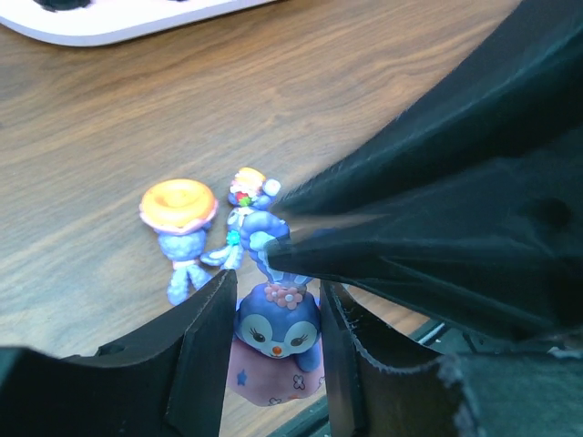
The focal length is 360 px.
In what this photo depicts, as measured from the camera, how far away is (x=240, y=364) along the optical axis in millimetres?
140

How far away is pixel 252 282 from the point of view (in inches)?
12.71

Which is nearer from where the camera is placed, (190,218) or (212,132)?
(190,218)

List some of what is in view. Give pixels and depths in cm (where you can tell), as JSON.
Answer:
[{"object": "smaller blue toy", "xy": [248, 214]}, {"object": "orange-hatted toy", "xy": [179, 208], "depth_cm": 27.5}]

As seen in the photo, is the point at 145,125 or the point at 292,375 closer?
the point at 292,375

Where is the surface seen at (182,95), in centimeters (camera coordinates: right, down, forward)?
(-10.8, -11.9, 33.3)

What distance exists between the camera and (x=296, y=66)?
370mm

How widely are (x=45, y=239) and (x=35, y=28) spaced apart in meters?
0.170

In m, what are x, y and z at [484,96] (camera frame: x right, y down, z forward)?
(0.037, -0.025, 0.070)

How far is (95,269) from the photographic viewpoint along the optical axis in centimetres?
29.1

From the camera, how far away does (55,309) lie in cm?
27.9

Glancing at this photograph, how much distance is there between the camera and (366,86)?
0.388m

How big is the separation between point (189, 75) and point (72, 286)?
0.706 ft

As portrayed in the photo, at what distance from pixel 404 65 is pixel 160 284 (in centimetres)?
35.1

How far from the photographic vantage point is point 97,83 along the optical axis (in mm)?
315

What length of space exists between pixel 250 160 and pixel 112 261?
5.92 inches

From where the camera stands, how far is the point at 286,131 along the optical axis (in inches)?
13.96
